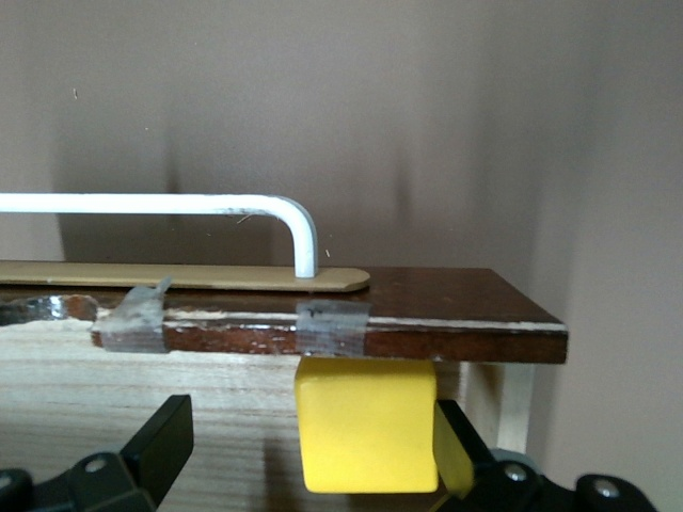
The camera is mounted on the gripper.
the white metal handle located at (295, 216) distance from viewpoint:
15 cm
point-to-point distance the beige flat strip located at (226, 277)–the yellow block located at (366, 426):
7 cm
